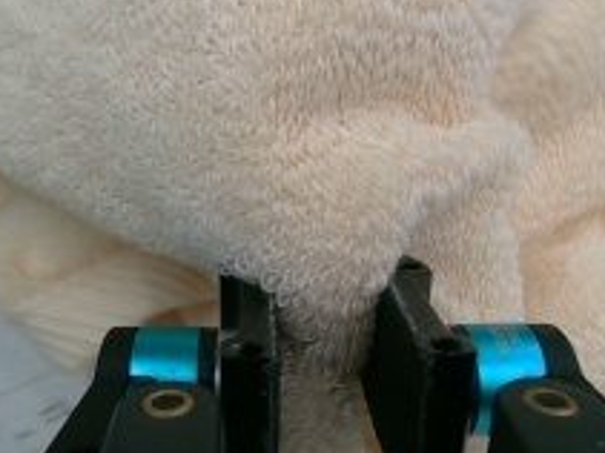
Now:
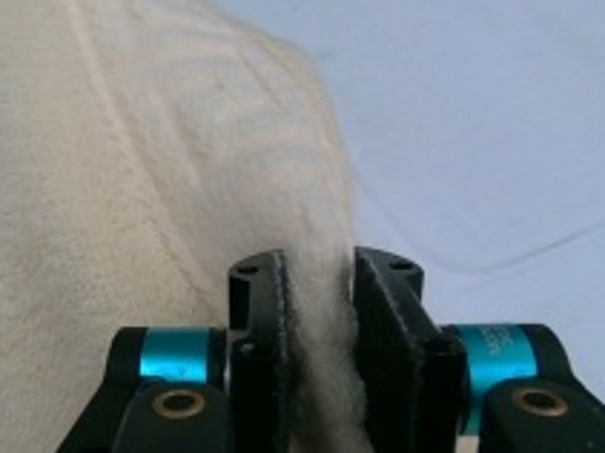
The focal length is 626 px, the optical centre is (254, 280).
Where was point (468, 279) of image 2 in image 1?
hidden
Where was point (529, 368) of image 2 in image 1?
on the gripper
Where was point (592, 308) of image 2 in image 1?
out of view
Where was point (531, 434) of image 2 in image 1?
on the gripper
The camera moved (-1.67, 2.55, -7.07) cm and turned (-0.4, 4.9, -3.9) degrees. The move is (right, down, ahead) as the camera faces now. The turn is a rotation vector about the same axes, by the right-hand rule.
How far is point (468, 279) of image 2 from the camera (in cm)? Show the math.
Match in image 1: hidden, so can't triangulate
Estimated depth ≈ 23.9 cm
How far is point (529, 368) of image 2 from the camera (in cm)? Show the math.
Match in image 1: it moves with the camera, so can't triangulate
Estimated depth ≈ 7.9 cm
